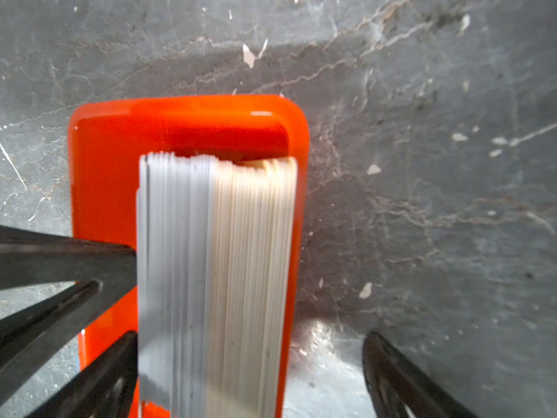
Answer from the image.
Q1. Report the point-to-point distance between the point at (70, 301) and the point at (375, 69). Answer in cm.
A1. Roughly 14.0cm.

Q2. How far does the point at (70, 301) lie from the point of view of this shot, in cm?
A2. Roughly 8.1cm.

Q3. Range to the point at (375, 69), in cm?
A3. Roughly 9.0cm.

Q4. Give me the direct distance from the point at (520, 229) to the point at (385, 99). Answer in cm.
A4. Roughly 5.8cm.

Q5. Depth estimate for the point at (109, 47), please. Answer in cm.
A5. Roughly 12.4cm.

